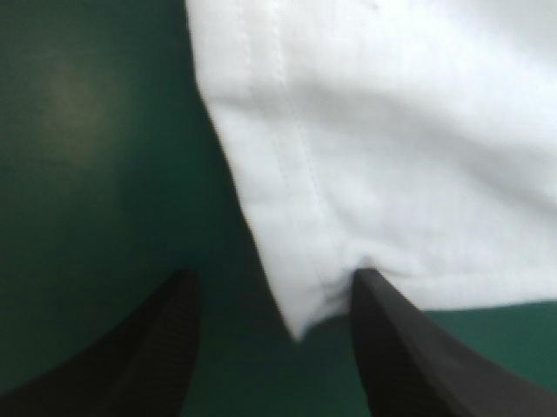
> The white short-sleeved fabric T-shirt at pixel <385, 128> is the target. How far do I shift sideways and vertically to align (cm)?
2.6 centimetres to the right / 4.8 centimetres up
